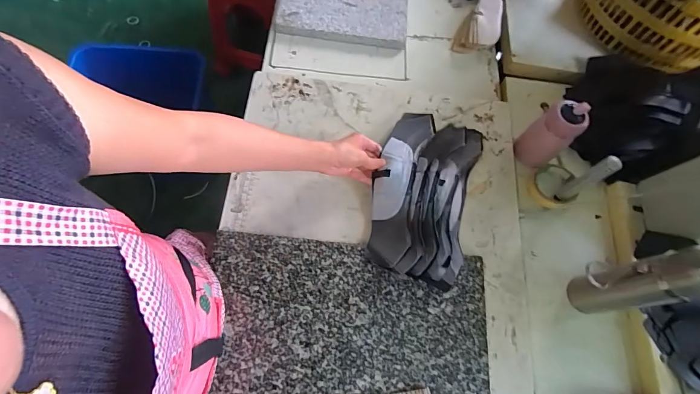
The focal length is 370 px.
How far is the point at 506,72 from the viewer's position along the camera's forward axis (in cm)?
84.1

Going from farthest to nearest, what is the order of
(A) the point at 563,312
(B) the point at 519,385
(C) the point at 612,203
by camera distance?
(C) the point at 612,203, (A) the point at 563,312, (B) the point at 519,385

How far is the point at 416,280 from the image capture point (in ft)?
1.977

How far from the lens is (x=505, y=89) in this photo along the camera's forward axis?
2.701 feet

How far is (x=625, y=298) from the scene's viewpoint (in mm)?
555

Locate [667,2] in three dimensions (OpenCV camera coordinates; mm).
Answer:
(598, -368, 696)

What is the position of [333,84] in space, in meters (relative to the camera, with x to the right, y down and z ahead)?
(-0.034, -0.232, 0.759)

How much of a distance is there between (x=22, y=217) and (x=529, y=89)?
874 millimetres

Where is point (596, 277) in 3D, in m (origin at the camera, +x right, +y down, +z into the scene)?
(0.389, 0.127, 0.581)

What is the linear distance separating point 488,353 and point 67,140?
0.594m

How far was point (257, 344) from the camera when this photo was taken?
551 millimetres

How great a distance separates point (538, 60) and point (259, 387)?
0.834m

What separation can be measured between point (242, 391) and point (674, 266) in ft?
1.966

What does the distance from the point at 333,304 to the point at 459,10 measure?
2.511 ft

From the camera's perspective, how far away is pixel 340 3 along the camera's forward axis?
86.1 centimetres

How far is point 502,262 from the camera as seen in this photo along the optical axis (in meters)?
0.639

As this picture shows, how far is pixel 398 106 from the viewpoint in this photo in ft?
2.431

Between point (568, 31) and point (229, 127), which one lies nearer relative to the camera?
point (229, 127)

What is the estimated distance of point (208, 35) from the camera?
1723 mm

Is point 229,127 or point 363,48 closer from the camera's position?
point 229,127

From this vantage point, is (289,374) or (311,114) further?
(311,114)

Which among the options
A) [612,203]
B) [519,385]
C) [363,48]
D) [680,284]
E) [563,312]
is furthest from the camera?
[363,48]

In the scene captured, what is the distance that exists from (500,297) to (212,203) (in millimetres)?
1182
